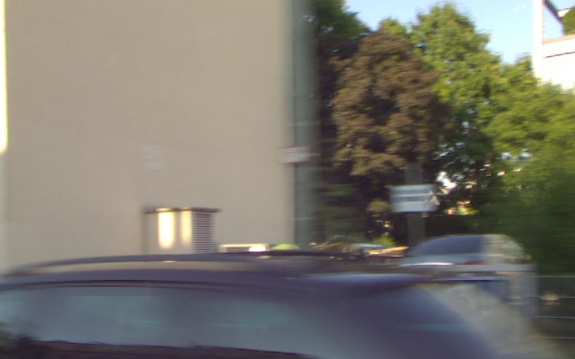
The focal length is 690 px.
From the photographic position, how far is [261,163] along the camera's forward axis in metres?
24.0

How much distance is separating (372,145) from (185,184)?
377 inches

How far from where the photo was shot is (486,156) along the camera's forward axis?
1428 inches

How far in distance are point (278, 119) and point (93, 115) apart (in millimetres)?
8890

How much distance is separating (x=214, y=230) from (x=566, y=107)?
2202 cm

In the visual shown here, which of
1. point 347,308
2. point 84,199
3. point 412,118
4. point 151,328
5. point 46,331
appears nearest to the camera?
point 347,308

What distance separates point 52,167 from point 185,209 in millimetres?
3539

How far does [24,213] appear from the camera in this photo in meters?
15.5

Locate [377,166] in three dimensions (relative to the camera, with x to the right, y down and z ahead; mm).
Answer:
(3084, -399, 24580)

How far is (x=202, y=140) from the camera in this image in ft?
69.9

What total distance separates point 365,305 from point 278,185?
22582 millimetres

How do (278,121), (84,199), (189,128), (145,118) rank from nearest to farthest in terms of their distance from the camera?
(84,199), (145,118), (189,128), (278,121)

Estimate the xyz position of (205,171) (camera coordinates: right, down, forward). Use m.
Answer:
(-2.56, -0.23, 21.34)

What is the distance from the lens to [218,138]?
22.1 metres

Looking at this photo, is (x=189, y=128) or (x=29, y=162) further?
(x=189, y=128)

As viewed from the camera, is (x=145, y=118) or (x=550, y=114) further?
(x=550, y=114)

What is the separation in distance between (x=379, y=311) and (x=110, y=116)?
55.0ft

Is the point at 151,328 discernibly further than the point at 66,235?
No

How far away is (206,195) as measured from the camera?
21262mm

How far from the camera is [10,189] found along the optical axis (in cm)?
1528

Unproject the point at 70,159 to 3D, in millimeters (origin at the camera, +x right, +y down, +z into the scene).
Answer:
(-5366, -471, 16837)

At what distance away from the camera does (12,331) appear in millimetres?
2796

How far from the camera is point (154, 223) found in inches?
737
